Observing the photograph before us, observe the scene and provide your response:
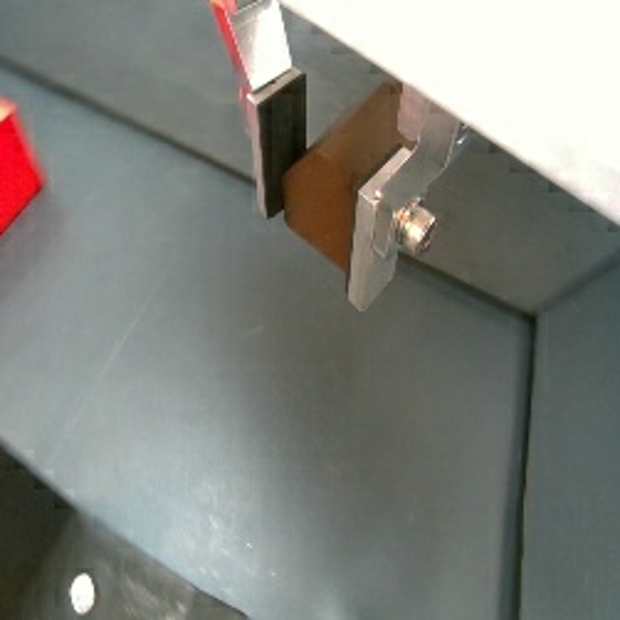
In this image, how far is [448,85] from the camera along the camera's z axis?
7.1 cm

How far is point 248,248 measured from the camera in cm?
28.7

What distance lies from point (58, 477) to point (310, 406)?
0.468ft

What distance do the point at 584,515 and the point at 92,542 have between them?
24.4 cm

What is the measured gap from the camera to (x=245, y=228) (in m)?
0.296

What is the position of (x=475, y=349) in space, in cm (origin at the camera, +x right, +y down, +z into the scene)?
(11.4, 2.0, 26.6)

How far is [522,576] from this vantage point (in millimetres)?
194

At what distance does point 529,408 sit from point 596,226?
0.101 meters

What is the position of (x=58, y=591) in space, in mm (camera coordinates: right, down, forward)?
(-118, 99, 176)

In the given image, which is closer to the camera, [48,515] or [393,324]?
[48,515]

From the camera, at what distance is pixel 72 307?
252 mm

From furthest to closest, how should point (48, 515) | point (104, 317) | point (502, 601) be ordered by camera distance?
point (104, 317)
point (502, 601)
point (48, 515)

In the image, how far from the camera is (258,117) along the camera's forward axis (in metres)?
0.125

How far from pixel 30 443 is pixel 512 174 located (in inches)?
12.72

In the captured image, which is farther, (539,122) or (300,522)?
(300,522)

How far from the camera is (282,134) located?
5.29 inches

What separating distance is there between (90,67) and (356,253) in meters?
0.333

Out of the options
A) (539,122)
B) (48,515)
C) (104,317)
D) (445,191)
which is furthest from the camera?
(445,191)

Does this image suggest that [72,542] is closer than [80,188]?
Yes

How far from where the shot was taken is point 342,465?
22.3cm

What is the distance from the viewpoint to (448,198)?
0.899ft

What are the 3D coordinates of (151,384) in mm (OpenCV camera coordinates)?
(-97, 34, 234)

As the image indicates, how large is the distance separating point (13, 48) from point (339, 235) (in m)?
0.392
